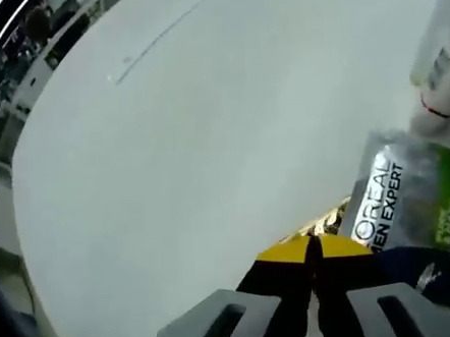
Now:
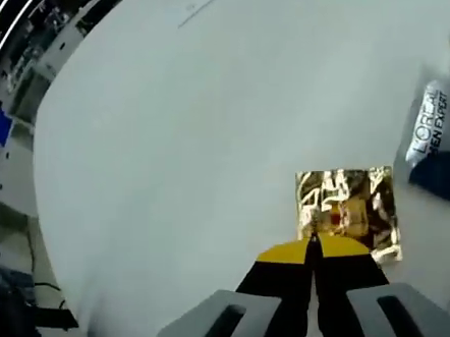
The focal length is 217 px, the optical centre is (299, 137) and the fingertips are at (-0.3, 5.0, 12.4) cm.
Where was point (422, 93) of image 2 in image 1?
[368, 169]
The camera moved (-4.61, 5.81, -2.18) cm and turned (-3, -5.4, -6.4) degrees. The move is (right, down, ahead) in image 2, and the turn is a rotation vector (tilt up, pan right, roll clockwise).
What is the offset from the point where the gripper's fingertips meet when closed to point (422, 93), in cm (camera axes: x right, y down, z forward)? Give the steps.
Match in image 1: (368, 169)
Lens distortion: too large to triangulate
Estimated depth ≈ 16.0 cm
Right of the camera ≈ 10.4 cm
Down from the camera ≈ -3.7 cm
From the fingertips = (right, down, depth) - fingertips = (10.4, -3.7, 16.0) - (-0.3, 5.0, 12.4) = (10.7, -8.7, 3.6) cm
Between the fingers? no
